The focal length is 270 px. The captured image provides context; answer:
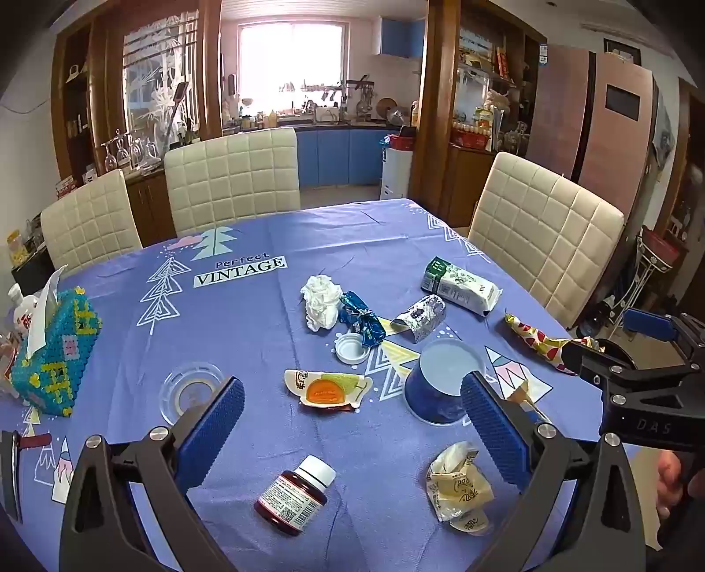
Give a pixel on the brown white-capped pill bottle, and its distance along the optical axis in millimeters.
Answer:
[295, 497], 157 millimeters

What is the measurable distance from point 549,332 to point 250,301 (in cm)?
46.4

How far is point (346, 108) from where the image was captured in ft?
9.358

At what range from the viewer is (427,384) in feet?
0.756

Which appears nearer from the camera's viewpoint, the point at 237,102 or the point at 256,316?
the point at 256,316

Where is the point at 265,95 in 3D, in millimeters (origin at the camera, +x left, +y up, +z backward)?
(1021, 2404, -2406)

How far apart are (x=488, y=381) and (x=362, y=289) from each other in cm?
22.2

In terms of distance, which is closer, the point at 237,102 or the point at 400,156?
the point at 400,156

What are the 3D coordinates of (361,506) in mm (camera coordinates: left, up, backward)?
(-8, -179, -184)

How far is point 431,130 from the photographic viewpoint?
1.666 meters

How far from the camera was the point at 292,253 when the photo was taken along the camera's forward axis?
18.72 inches

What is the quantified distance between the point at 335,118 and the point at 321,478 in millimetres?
3623

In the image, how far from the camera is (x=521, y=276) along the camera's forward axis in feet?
1.945

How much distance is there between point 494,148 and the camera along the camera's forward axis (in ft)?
5.169

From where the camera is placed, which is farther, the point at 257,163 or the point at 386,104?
the point at 386,104

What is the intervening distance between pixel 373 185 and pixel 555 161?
7.719ft

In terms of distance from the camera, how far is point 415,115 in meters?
1.719

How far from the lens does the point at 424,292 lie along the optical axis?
406mm
